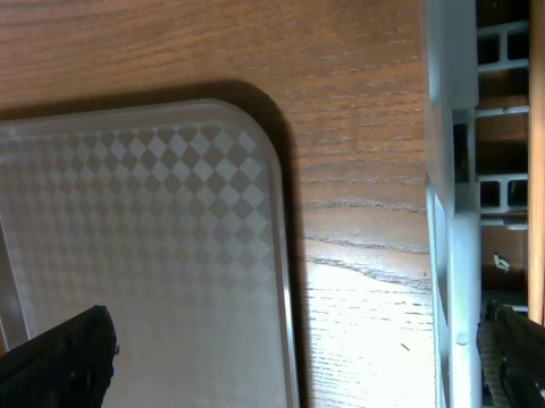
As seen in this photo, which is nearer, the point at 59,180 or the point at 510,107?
the point at 510,107

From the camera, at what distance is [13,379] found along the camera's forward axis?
0.066 m

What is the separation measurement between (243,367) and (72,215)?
0.185 metres

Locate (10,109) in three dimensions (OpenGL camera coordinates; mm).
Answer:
(-216, 78, -311)

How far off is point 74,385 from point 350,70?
18.5 centimetres

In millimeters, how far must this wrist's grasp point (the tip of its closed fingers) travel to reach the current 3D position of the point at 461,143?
73

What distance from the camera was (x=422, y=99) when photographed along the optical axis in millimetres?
189

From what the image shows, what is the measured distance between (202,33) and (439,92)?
0.579 ft

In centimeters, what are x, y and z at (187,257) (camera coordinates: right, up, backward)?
(-6.1, -3.9, -27.1)

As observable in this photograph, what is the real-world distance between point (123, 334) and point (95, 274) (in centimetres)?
5.6

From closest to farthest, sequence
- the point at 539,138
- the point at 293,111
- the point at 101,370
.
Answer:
the point at 101,370 < the point at 539,138 < the point at 293,111

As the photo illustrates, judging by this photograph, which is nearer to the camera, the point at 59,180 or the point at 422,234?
the point at 422,234

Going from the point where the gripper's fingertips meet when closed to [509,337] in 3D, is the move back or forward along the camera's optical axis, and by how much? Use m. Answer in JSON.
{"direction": "back", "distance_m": 0.018}

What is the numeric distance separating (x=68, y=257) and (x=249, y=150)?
0.200 meters

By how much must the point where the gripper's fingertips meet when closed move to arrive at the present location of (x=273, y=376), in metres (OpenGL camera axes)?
(-0.003, -0.090, -0.170)

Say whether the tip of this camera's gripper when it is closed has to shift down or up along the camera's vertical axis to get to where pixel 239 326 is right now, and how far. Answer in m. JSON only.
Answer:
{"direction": "down", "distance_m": 0.054}

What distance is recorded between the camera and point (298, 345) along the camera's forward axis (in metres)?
0.255

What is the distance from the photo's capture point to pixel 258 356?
266 millimetres

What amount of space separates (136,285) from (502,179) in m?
0.263

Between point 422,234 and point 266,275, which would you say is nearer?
point 422,234

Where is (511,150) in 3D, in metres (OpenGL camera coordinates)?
(0.118, 0.027, -0.176)

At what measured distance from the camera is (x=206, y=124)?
23.9 cm

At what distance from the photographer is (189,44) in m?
0.235

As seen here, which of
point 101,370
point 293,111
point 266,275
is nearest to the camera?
point 101,370

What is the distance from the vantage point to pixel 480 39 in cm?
15.9

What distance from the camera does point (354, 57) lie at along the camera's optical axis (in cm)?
19.8

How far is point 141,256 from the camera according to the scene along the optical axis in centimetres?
28.8
